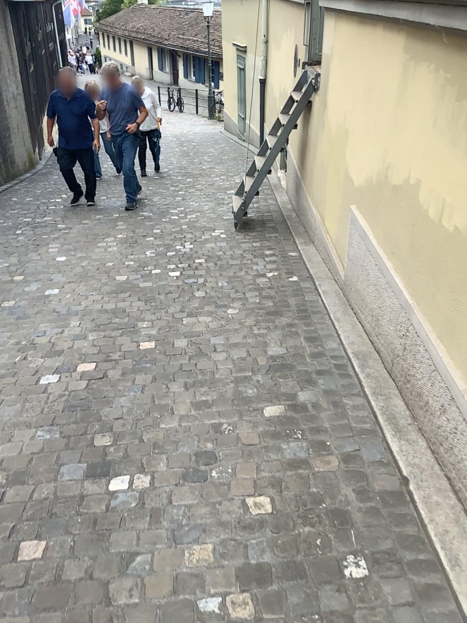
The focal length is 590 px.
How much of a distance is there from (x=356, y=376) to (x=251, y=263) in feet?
6.74

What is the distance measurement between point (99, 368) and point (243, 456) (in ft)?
3.66

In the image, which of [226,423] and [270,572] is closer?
[270,572]

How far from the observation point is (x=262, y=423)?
8.43 feet

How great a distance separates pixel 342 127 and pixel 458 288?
2.25m

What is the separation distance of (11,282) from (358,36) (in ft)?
9.87

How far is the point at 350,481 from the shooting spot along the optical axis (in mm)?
2176

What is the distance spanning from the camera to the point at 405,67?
8.28ft

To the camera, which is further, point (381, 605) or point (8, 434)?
point (8, 434)

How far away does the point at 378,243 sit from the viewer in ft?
9.80

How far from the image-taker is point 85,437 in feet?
8.31

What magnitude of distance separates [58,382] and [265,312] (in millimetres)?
1368

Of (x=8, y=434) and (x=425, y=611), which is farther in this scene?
(x=8, y=434)

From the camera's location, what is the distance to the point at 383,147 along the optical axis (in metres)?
2.89

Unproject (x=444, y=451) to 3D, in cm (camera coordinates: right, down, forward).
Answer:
(72, 47, 200)

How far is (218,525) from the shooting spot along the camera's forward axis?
200cm

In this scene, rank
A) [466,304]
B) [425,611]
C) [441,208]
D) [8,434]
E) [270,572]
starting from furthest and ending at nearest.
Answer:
[8,434] > [441,208] > [466,304] > [270,572] > [425,611]

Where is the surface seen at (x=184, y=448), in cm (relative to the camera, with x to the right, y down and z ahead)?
(-20, 57, 243)

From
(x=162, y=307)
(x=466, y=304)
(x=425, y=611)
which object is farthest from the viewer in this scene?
(x=162, y=307)

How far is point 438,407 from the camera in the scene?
2.04m

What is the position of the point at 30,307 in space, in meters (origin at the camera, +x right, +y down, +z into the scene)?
(-1.39, -0.03, 4.01)

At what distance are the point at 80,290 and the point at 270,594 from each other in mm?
3020

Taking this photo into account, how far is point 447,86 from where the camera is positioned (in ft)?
6.78
